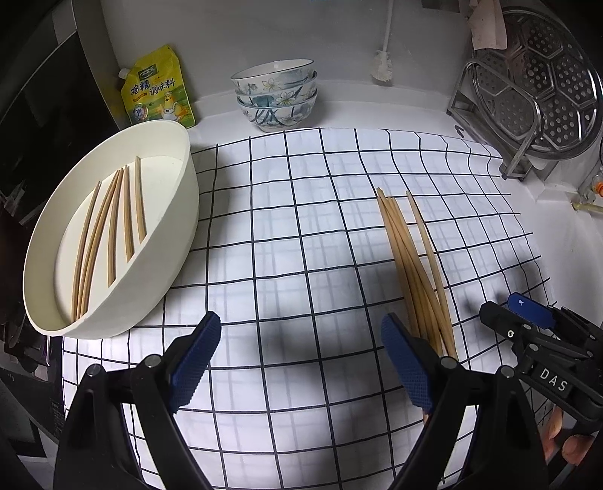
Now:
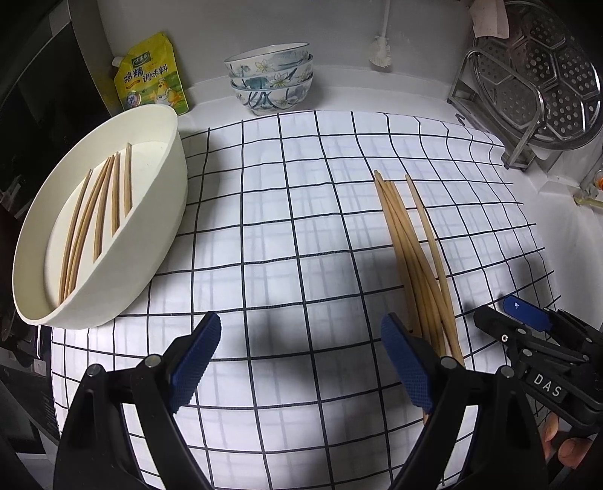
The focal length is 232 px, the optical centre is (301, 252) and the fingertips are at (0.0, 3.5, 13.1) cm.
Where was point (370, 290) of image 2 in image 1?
[374, 302]
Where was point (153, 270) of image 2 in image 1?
[169, 283]
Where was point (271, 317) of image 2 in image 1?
[282, 328]
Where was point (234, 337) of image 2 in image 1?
[248, 346]
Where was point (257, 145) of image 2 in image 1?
[265, 162]
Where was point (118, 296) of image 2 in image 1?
[135, 309]
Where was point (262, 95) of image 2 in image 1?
[269, 112]
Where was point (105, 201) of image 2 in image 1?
[117, 213]
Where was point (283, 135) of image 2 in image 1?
[290, 153]
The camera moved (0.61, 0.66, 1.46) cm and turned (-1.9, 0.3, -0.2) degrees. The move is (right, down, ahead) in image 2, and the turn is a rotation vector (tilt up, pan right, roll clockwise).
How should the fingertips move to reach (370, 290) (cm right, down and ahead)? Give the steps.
In image 1: (374, 302)
Lens distortion: small
Corrected for the turn = (374, 302) rotated by (1.9, -0.3, 0.2) degrees = (372, 294)
Parallax in y = 294 − 290 = 4 px, too small to triangulate
Estimated depth ≈ 18.1 cm
Right of the camera ≈ 5.7 cm
Down from the camera ≈ 3.1 cm
Offset = (right, down, depth) − fingertips = (5.7, 3.1, 18.1) − (0.0, 3.5, 13.1) = (5.7, -0.4, 5.0) cm
Between the fingers? no
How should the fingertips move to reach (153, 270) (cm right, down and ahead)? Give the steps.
In image 1: (169, 283)
Lens distortion: too large to triangulate
Estimated depth ≈ 17.2 cm
Right of the camera ≈ -12.9 cm
Down from the camera ≈ 1.5 cm
Offset = (right, down, depth) − fingertips = (-12.9, 1.5, 17.2) − (0.0, 3.5, 13.1) = (-12.9, -2.0, 4.1) cm
Between the fingers? no
